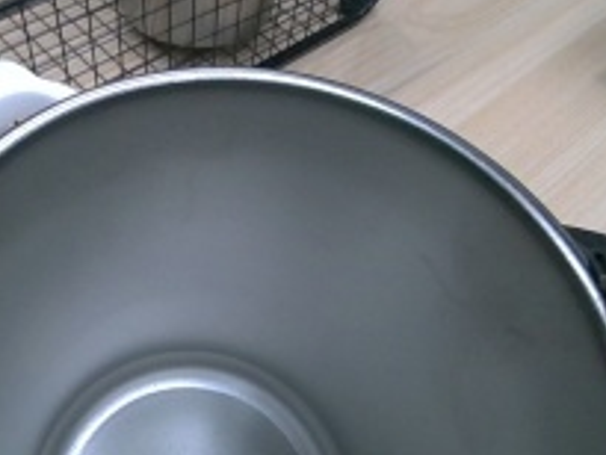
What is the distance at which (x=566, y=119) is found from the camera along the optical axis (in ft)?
1.190

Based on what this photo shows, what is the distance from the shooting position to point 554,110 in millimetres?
365

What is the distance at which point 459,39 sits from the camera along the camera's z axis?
1.282 ft

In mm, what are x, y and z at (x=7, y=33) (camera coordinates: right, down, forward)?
(-165, -109, 334)

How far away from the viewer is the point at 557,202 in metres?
0.326

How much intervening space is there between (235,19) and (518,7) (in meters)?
0.184

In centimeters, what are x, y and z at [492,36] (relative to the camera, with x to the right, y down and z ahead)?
(10.6, -11.0, 39.6)

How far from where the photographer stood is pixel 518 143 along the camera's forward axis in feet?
1.136

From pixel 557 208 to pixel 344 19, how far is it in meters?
0.152

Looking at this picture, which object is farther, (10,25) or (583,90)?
(583,90)

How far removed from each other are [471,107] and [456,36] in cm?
5.9

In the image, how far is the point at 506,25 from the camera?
405 millimetres

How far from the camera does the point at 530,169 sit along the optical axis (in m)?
0.337

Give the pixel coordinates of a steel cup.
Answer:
[261,353]

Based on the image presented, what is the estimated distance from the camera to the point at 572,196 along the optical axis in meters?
0.330

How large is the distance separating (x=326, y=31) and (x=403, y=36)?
0.048 meters
